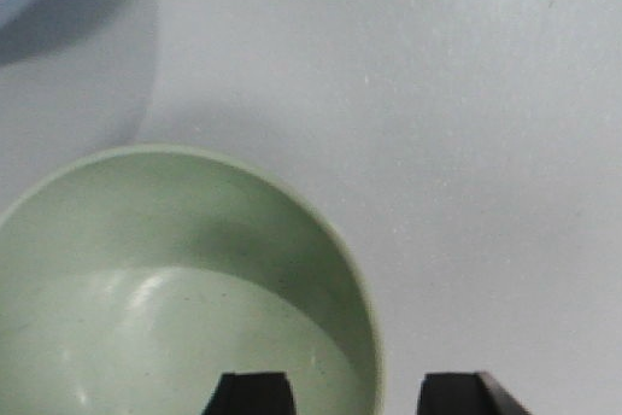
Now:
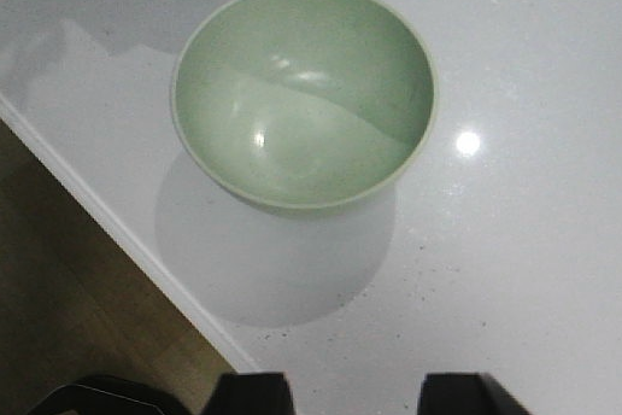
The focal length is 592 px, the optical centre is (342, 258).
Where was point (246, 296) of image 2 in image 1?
out of view
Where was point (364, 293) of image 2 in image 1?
out of view
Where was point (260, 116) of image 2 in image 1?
[116, 336]
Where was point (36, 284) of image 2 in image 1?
hidden
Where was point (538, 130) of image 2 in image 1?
[582, 250]
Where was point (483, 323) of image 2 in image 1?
out of view
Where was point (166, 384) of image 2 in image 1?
hidden
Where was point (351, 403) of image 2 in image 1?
out of view
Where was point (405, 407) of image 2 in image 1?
out of view
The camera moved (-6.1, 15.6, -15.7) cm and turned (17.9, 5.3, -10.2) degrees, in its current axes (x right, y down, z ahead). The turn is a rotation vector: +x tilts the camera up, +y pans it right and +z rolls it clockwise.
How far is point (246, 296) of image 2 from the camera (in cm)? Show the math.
Same point in image 1: out of view, so can't triangulate
Depth by eye ≈ 32.5 cm
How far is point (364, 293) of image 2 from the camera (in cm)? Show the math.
Same point in image 1: out of view, so can't triangulate
Depth by eye ≈ 32.7 cm
